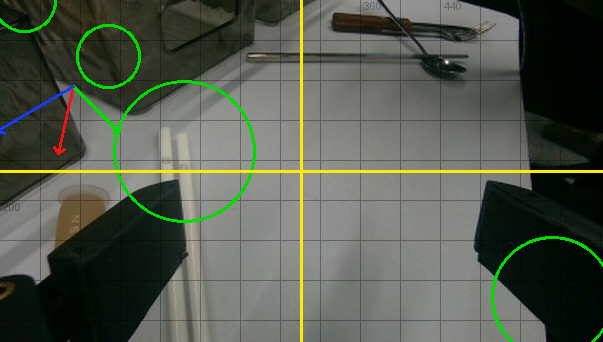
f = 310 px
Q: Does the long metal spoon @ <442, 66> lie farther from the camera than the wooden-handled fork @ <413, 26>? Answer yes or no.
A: No.
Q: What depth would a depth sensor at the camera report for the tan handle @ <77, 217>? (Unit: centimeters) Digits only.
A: 13.6
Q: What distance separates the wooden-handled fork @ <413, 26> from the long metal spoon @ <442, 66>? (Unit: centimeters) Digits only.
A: 9.7
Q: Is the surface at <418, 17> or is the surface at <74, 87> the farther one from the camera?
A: surface at <418, 17>
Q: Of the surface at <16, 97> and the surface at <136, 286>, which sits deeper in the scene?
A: surface at <16, 97>
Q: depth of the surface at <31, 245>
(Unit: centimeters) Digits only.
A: 14.1
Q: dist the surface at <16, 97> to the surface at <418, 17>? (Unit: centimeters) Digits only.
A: 43.0
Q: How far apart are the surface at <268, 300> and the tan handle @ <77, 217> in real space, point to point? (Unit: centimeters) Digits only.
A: 9.3
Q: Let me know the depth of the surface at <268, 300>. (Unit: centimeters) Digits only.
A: 14.0
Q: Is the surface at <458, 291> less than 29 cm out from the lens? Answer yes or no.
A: Yes.
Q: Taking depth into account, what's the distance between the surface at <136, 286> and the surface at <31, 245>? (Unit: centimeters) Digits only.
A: 11.9
